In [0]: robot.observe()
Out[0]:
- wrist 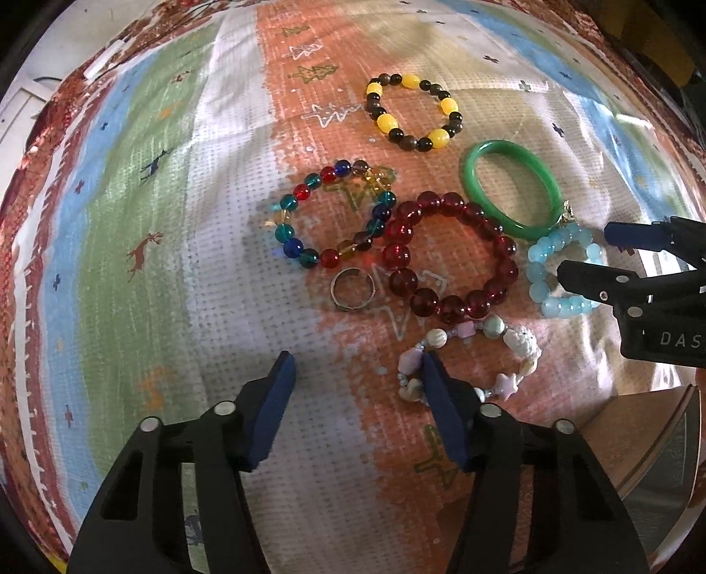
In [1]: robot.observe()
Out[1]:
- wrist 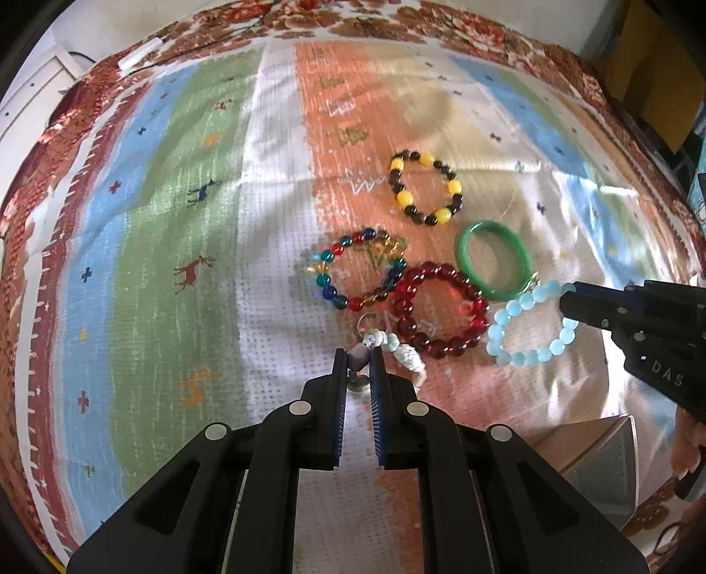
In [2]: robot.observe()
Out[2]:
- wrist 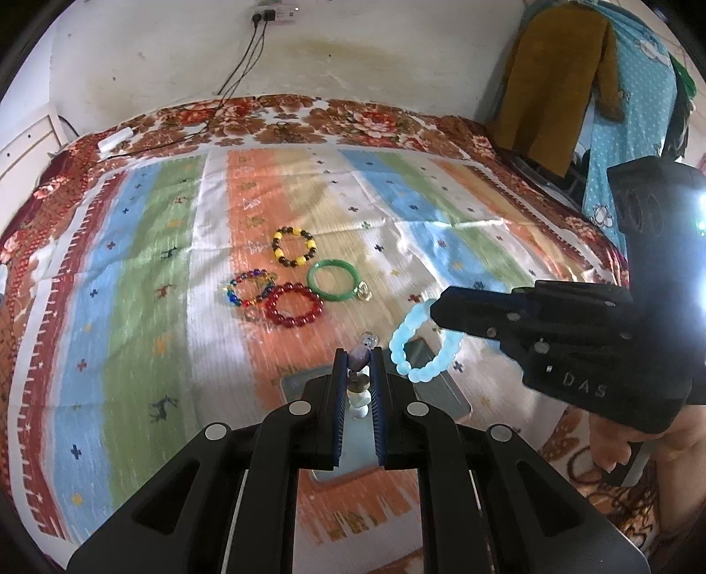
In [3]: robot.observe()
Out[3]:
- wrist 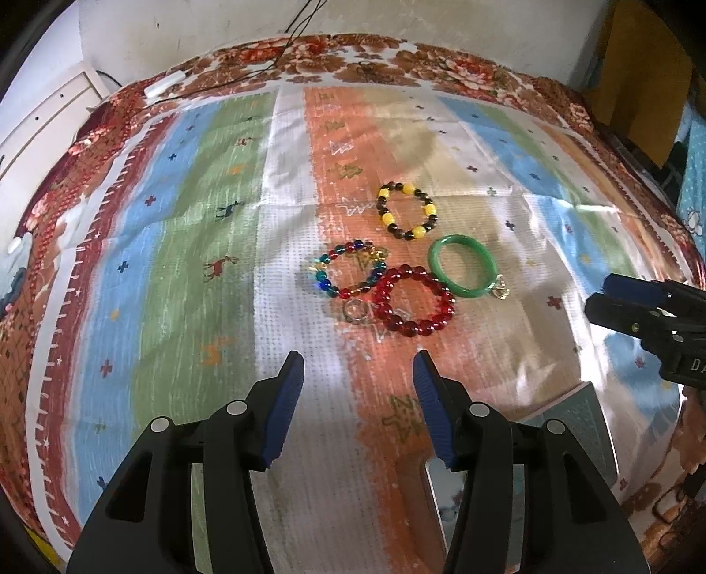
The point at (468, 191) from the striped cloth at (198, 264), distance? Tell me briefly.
Best guess: 327 millimeters.

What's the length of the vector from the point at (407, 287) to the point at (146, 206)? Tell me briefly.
345 millimeters or so.

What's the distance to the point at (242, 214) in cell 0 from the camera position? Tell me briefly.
Approximately 134 millimeters.

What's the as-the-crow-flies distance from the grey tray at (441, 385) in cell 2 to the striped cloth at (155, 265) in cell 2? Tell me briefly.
That's roughly 401 millimeters.

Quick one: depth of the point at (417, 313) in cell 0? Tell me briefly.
Maybe 119 millimeters.

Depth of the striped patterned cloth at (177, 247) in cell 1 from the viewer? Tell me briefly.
It's roughly 176 millimeters from the lens.

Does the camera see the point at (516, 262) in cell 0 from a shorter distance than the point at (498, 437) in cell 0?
no

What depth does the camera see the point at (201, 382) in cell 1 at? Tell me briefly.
The depth is 143 millimeters.

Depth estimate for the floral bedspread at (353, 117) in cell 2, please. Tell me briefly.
It's roughly 873 millimeters from the lens.

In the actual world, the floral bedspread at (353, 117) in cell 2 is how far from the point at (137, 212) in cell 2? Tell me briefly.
About 816 millimeters, straight-line.

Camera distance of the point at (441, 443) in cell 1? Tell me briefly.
About 61 millimeters from the camera.

